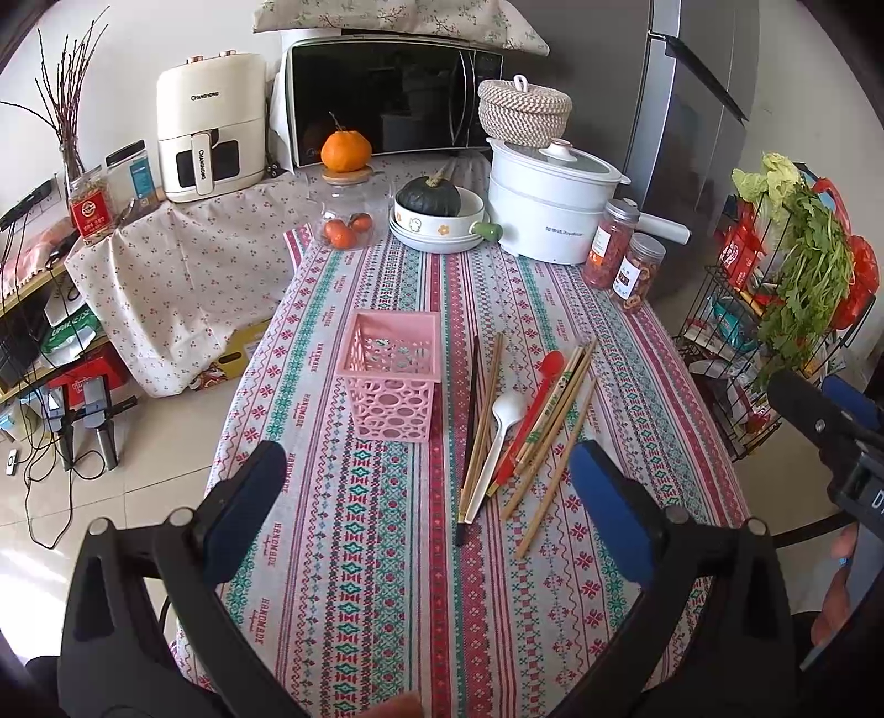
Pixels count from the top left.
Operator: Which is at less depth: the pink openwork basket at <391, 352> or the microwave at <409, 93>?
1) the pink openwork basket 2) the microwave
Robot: 1) the pink openwork basket
